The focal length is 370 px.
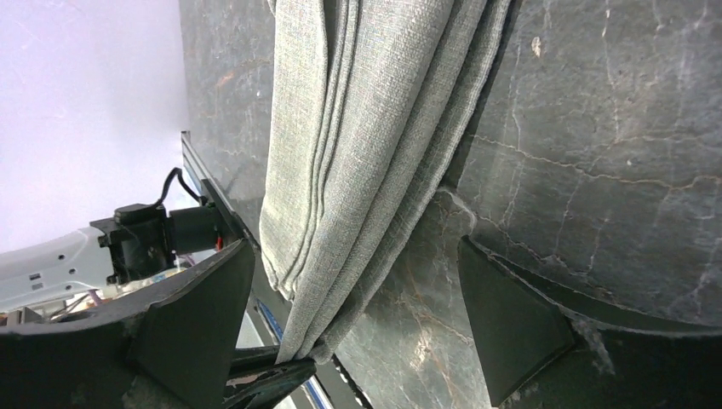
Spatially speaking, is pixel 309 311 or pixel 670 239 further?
pixel 309 311

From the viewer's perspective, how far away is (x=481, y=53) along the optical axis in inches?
5.18

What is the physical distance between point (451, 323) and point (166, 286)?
0.12 metres

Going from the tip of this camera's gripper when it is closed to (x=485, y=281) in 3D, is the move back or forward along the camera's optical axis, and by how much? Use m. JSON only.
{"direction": "back", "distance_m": 0.034}

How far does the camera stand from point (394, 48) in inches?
5.01

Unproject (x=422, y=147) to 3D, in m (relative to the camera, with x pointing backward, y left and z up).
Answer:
(-0.145, -0.025, 0.023)

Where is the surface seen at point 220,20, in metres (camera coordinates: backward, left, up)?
(-0.397, 0.150, 0.201)

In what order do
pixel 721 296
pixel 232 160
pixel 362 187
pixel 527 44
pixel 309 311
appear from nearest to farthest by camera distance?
pixel 721 296, pixel 527 44, pixel 362 187, pixel 309 311, pixel 232 160

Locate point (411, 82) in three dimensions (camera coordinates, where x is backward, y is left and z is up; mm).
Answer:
(-129, -18, 43)

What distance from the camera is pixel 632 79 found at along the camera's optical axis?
96 millimetres

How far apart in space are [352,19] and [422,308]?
5.88 inches

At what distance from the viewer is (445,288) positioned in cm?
16.7

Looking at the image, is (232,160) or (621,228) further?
(232,160)

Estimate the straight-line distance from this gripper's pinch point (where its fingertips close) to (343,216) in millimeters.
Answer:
14

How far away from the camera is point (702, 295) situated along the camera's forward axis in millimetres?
90

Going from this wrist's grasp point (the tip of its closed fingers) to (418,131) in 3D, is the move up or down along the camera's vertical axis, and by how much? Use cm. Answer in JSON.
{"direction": "up", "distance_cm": 4.5}

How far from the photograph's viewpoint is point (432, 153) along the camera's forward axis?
0.499 feet

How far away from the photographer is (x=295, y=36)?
22.4 centimetres

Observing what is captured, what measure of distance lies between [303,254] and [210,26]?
32.9 centimetres

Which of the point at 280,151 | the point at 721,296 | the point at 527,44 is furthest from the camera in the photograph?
the point at 280,151

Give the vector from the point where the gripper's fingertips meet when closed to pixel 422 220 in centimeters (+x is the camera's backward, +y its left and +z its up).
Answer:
(-2.4, -3.1, 1.0)

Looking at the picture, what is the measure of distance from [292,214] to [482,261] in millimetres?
182

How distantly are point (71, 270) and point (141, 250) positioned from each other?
0.07 metres

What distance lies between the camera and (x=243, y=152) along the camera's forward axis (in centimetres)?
39.8

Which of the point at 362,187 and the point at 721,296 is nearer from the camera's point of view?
the point at 721,296

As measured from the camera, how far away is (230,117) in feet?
1.39

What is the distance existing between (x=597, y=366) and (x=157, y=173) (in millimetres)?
816
